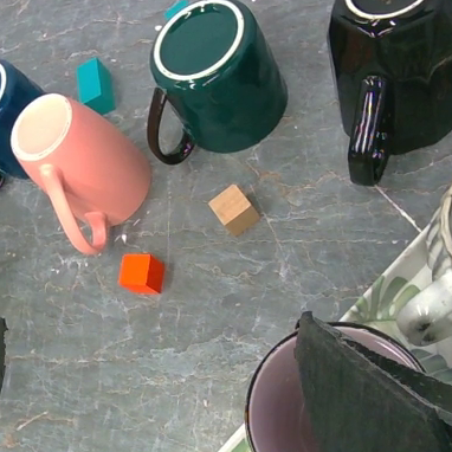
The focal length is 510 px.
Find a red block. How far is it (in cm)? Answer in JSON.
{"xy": [141, 272], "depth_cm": 39.5}
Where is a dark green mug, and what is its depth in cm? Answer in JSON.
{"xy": [218, 73], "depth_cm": 34.8}
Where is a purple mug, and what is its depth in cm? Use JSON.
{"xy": [276, 423], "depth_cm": 26.8}
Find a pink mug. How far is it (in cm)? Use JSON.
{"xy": [83, 162], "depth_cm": 38.5}
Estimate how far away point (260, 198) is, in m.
0.396
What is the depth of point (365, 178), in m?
0.330
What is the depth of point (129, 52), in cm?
51.6
